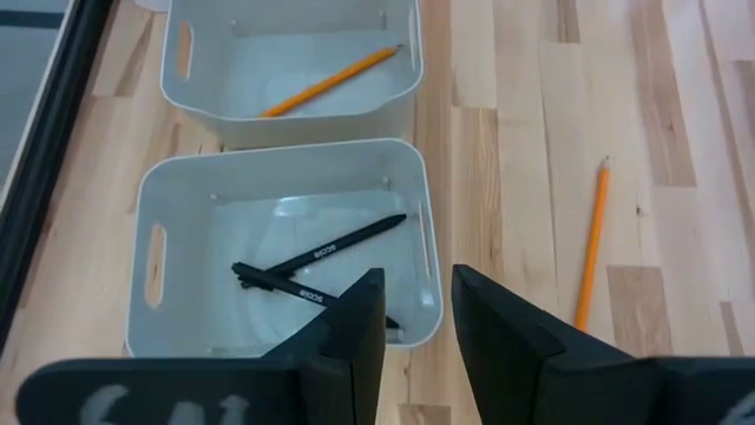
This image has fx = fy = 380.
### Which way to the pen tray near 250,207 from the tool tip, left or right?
Compared with the jaws, the pen tray near 250,207 is off to the left.

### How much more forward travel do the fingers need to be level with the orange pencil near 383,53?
For the fingertips to be even with the orange pencil near 383,53, the arm must advance 30.9 centimetres.

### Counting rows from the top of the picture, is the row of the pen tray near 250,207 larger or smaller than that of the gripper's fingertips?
The row number is smaller for the pen tray near 250,207.

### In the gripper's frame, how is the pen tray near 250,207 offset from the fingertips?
The fingertips will meet the pen tray near 250,207 after a gripper-frame move of 12.5 centimetres to the left, 5.1 centimetres down and 22.0 centimetres forward.

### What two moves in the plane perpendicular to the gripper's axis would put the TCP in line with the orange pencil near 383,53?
The in-plane displacement from the gripper axis to the orange pencil near 383,53 amounts to 0.9 centimetres to the left and 7.8 centimetres up.

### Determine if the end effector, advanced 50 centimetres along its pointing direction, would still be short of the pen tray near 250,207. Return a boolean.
False

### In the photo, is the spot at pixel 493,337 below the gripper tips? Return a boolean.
True.

